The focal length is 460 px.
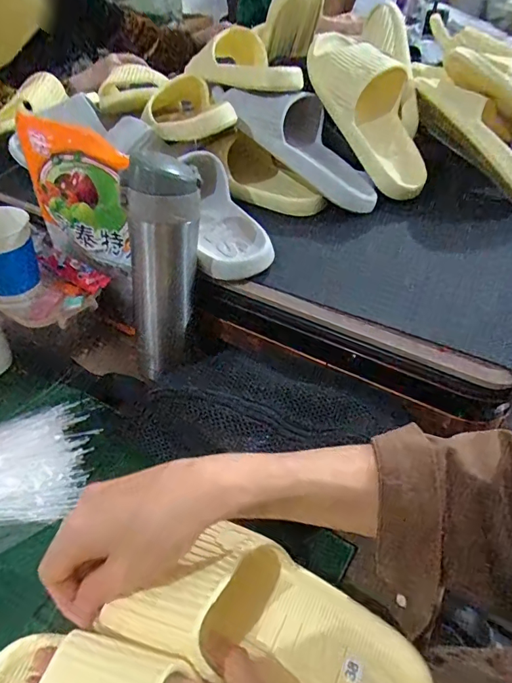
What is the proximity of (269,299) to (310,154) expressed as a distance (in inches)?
9.74

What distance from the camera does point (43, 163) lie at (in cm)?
47.9

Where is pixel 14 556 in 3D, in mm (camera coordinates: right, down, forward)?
(-182, 162, 345)

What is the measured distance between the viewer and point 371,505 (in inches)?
10.57

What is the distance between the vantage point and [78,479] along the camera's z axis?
378 mm

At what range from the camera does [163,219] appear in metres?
0.397

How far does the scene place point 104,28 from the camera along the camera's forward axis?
115.2cm

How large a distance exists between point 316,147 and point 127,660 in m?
0.574

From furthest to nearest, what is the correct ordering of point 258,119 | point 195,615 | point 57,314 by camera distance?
point 258,119 → point 57,314 → point 195,615

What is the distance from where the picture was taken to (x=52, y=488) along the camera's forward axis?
372 mm

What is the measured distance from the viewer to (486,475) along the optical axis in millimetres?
268

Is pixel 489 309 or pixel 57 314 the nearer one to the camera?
pixel 57 314

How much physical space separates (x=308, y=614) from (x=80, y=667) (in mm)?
147

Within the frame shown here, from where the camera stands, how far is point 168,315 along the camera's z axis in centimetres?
47.4

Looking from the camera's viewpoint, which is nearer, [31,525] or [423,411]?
[31,525]

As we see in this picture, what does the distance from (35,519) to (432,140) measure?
26.48 inches

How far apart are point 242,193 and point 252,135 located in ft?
0.233

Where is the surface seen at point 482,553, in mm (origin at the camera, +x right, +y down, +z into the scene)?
(135, 127, 273)

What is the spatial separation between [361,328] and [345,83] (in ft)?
1.319

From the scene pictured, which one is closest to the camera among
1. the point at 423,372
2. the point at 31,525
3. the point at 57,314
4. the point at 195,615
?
the point at 195,615

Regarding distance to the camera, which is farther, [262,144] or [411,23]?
[411,23]

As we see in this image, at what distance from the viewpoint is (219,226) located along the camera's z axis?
510mm

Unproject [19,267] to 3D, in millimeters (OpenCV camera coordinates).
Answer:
(-257, -80, 498)
